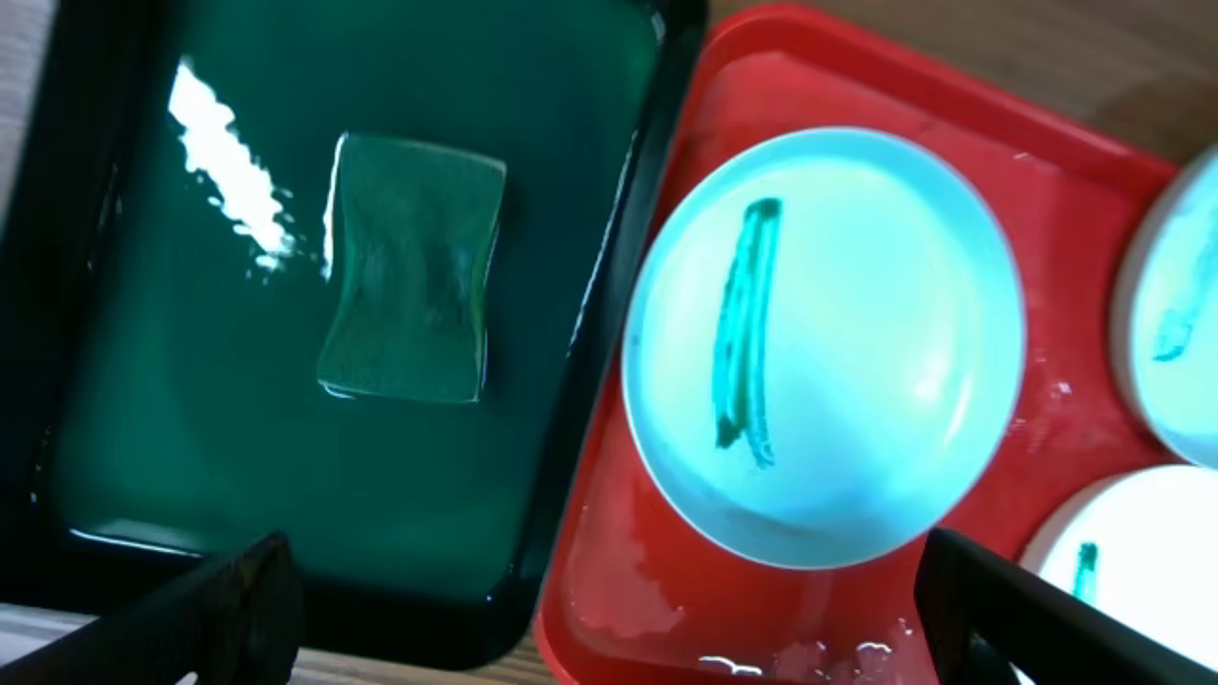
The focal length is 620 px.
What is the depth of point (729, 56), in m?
0.249
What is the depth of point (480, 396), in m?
0.246
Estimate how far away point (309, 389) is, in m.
0.232
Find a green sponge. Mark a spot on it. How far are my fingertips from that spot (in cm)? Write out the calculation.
Where the fingertips would meet: at (605, 563), depth ≈ 9.5 cm
Green sponge: at (421, 191), depth ≈ 20.7 cm
Forward = object depth - fingertip depth = 20.7 - 9.5 = 11.2 cm
Right of the fingertips ≈ -6.3 cm
Down from the fingertips ≈ -8.5 cm
Distance = √(forward² + right² + down²) = √(11.2² + (-6.3)² + (-8.5)²) = 15.4 cm
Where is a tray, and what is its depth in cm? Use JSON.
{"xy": [670, 615], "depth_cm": 27.7}
